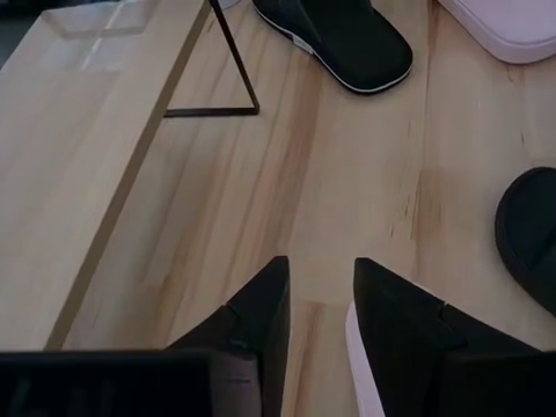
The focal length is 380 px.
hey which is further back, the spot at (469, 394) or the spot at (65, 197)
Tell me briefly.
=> Looks like the spot at (65, 197).
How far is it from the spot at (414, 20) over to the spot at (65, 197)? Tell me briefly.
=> approx 42.7 cm
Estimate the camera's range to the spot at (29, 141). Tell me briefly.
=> Its depth is about 29.0 cm.
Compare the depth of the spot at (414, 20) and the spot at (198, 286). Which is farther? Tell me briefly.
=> Looks like the spot at (414, 20).
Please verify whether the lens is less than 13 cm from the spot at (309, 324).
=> no
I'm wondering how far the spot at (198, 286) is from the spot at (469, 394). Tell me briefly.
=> Just about 32.8 cm.
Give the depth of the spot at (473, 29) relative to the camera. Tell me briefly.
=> It's roughly 40.6 cm from the lens.
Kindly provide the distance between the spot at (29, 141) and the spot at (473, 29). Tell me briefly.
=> approx 44.7 cm
